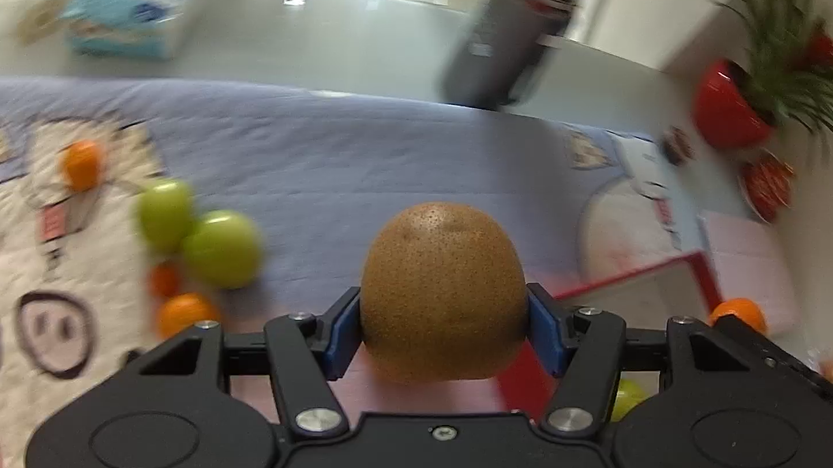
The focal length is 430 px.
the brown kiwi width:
2 inches
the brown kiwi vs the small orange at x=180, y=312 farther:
the small orange
